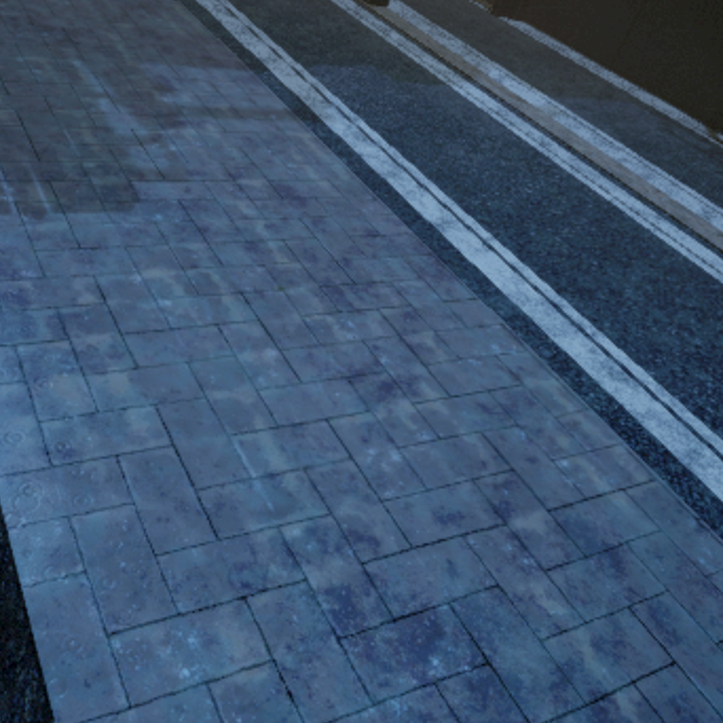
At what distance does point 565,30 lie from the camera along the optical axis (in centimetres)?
1840

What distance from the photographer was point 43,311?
16.9ft

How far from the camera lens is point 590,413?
21.1ft

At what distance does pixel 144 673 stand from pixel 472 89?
12262 mm

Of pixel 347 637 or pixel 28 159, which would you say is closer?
pixel 347 637

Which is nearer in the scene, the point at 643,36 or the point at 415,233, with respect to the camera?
the point at 415,233

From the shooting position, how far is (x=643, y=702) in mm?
4163

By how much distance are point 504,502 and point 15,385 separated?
3.64 meters

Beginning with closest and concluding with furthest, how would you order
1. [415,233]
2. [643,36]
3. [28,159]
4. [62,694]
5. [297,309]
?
1. [62,694]
2. [297,309]
3. [28,159]
4. [415,233]
5. [643,36]

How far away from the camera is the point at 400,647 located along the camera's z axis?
3875 mm

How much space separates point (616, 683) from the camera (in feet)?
13.8

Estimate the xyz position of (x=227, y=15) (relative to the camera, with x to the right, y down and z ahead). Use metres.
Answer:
(-2.54, -6.08, 12.81)

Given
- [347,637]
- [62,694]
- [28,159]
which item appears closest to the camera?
[62,694]

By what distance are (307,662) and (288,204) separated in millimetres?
5478

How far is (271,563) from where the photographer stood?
4024 mm

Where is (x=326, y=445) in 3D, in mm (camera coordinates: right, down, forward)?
(-288, 637, 5010)

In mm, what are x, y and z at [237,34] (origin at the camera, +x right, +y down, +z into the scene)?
(-2223, -5438, 12120)

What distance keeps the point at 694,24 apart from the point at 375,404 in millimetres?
14038

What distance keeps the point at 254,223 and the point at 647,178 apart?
747cm

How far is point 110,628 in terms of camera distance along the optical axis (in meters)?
3.33

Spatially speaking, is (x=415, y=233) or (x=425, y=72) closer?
(x=415, y=233)

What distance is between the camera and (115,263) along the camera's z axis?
5.96 metres

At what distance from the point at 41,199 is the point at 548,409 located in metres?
5.11
